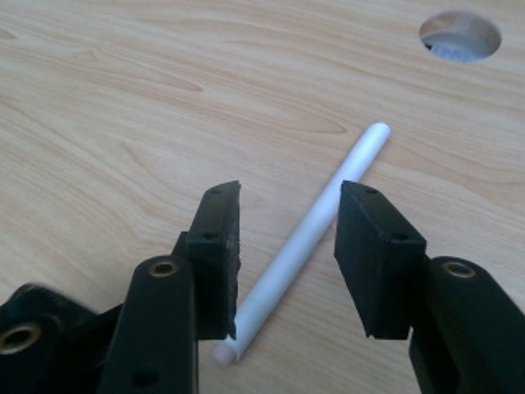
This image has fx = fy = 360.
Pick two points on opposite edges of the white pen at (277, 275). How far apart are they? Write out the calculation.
Actual span ≈ 14.5 cm
Endpoints: (218, 363), (382, 123)
Span in the image = √((382 - 218)² + (363 - 123)²) = 291 px
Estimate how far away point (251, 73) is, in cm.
23.9
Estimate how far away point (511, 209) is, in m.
0.175
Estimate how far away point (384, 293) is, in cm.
7.6
